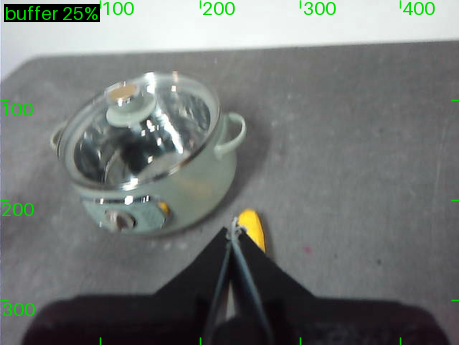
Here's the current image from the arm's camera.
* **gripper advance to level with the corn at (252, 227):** 0.27m
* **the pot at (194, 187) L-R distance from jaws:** left 0.05m
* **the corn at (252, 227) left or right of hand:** right
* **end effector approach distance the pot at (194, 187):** 0.28m
